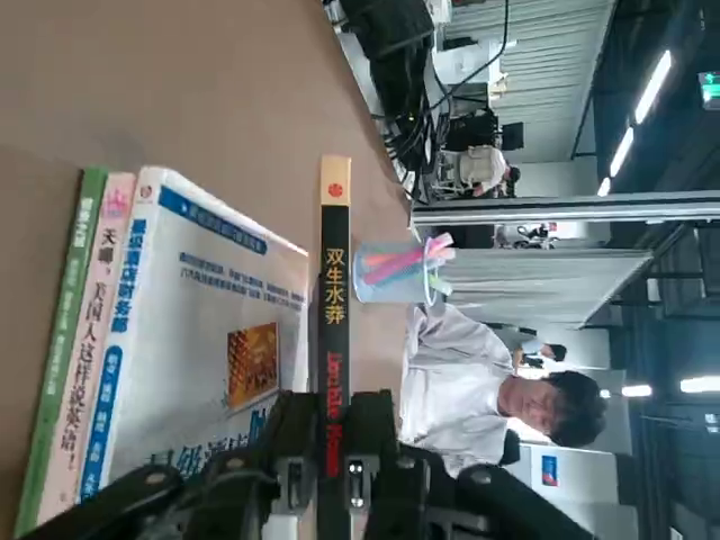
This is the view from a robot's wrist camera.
Quick check: how far is the spot at pixel (59,412) from the spot at pixel (459,264), in cm?
Somewhere around 529.0 cm.
what depth is the spot at pixel (87,410) at
Report lengths in cm.
17.5 cm, roughly.
what is distance of the spot at pixel (381,213) to the camera
Report lengths in cm.
The depth is 70.7 cm.
Looking at this photo, what's the depth of the spot at pixel (459,264), in cm?
The spot at pixel (459,264) sits about 530.5 cm away.
Checking: how far is the spot at pixel (59,412) from my camera right now, in cm?
Somewhere near 17.9 cm.
i need the depth for the spot at pixel (99,100)
Report lengths in cm.
Maybe 21.1 cm.
Depth to the spot at pixel (32,423), please. Report lengths in cm.
It's roughly 18.1 cm from the lens.
